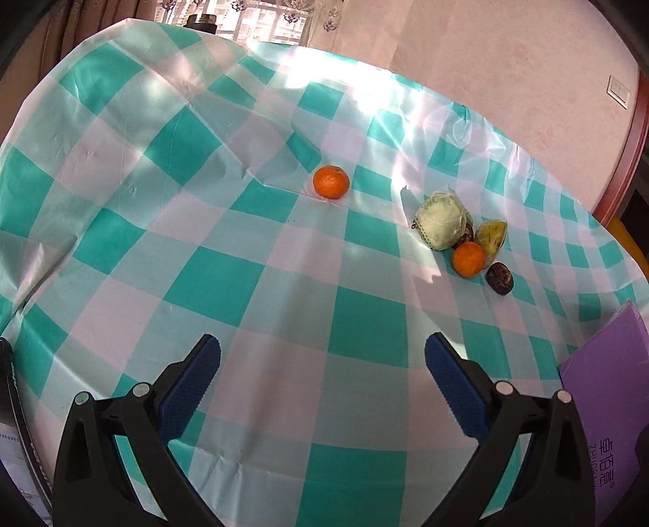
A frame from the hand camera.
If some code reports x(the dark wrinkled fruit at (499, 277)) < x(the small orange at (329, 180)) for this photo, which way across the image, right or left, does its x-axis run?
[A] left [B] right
A
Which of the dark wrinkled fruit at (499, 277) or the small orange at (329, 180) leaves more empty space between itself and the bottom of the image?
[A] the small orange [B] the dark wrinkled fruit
A
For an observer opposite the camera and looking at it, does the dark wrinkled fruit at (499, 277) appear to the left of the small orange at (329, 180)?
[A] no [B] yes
B
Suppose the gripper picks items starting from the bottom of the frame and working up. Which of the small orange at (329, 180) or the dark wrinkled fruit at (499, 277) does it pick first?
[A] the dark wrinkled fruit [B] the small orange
A
